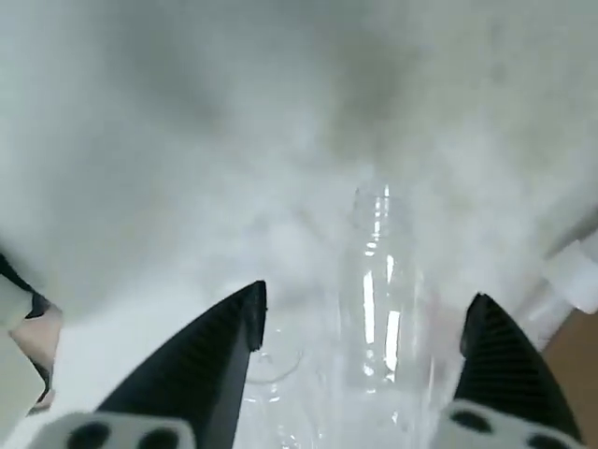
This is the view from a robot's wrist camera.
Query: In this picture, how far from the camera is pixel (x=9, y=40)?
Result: approx. 0.144 metres
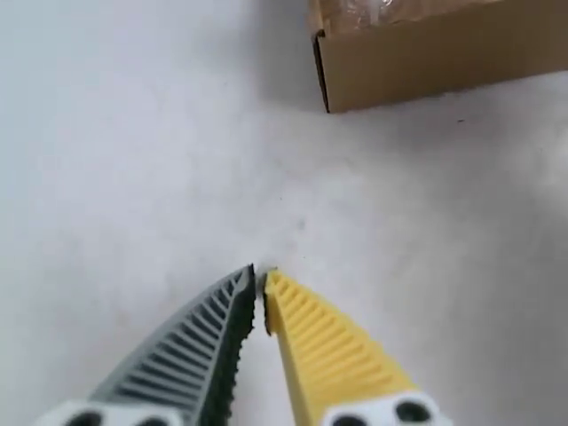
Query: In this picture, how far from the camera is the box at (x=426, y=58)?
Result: approx. 0.170 metres
